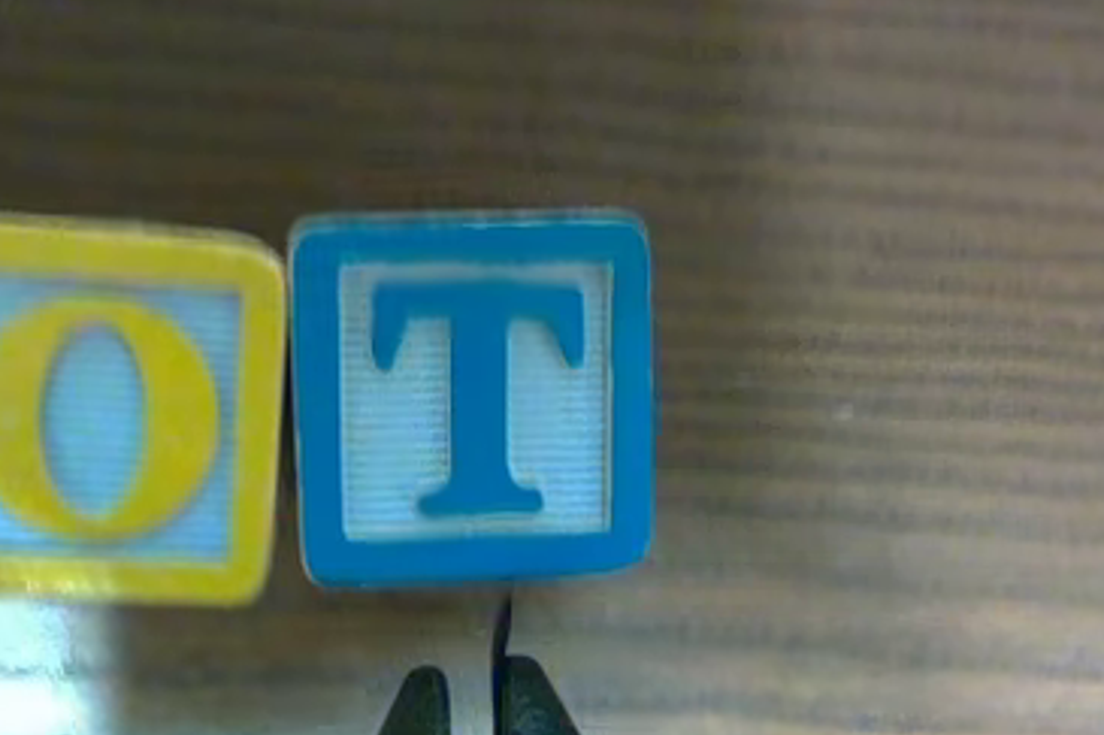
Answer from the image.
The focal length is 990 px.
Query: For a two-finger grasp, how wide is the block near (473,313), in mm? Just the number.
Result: 30
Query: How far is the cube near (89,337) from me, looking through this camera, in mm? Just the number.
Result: 76
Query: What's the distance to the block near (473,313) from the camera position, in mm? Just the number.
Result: 80
